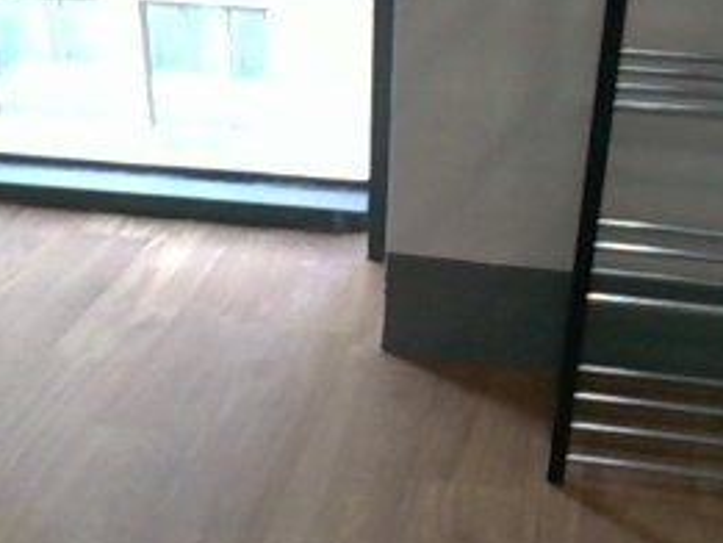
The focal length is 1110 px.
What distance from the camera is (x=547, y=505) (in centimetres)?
95.5

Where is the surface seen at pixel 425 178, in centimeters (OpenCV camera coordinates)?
(6.4, -8.9, 112.8)

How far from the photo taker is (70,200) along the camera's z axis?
65.97 inches

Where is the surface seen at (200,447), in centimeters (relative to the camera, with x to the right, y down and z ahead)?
(-15.3, 16.8, 104.5)

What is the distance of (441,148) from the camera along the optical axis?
1110 millimetres

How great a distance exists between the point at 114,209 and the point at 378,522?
86.9 cm

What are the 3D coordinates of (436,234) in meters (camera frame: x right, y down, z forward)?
(0.077, -0.035, 1.150)

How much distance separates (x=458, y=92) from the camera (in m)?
1.08

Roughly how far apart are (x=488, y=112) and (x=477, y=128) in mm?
20

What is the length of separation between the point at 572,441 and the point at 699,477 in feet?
0.41

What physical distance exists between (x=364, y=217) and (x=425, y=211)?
44.5 centimetres

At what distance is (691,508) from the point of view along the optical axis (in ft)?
3.11

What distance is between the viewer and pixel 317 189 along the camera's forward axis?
166.4 centimetres

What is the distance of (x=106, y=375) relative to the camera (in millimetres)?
1185

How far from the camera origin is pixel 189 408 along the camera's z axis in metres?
1.11

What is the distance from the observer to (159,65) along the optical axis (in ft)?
5.73
